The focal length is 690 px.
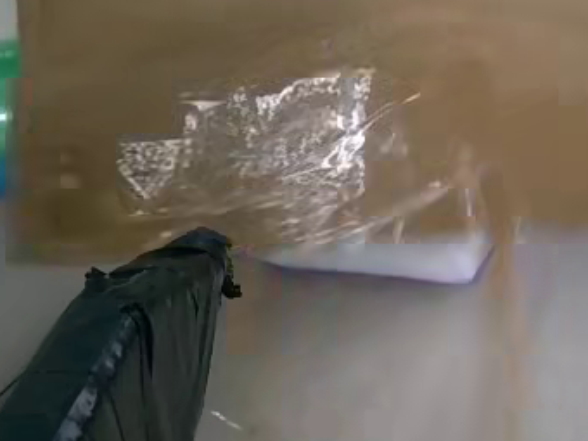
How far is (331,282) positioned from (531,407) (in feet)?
0.237

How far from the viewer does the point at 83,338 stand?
0.069 meters

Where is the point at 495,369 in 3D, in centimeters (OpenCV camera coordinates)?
(6.3, 4.7, 20.8)

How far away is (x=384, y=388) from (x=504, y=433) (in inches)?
1.48

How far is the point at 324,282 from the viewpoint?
0.215m

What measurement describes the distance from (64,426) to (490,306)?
179mm

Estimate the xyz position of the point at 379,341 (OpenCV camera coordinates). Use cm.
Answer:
(2.7, 3.8, 21.0)

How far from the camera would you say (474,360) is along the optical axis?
8.24 inches

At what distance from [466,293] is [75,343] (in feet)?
0.558

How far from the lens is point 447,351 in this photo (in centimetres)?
21.0

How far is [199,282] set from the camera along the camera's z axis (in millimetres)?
91

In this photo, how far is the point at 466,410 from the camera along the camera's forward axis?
0.200m

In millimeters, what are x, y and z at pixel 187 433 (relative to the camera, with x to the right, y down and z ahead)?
(-13, 27, 88)

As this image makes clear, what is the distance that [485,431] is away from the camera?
0.643ft

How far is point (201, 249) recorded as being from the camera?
10.0 cm

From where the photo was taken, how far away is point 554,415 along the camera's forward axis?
199mm
